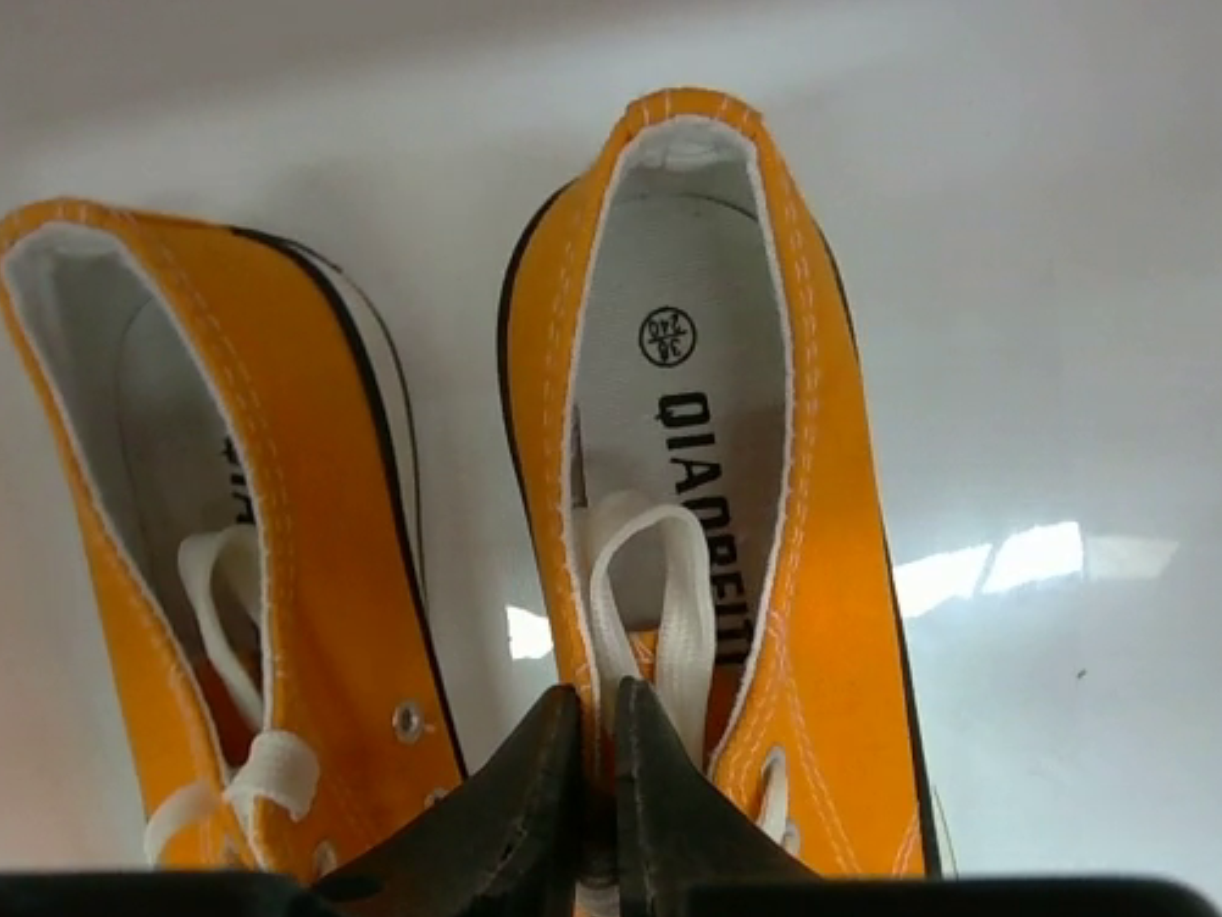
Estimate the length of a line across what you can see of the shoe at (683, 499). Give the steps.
Actual size ≈ 5.4 cm
Edge pixels: (530, 524), (874, 469)
Size in the image = √((874 − 530)² + (524 − 469)²) = 348 px
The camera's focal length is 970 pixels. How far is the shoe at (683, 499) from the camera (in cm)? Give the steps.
Depth = focal length × actual size / size in the image = 970 × 5.4 / 348 = 15.1 cm
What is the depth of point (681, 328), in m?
0.147
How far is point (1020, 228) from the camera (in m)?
0.185
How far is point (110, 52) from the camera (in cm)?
19.6
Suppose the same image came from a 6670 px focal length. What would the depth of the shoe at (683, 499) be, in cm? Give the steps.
Depth = focal length × actual size / size in the image = 6670 × 5.4 / 348 = 103.5 cm
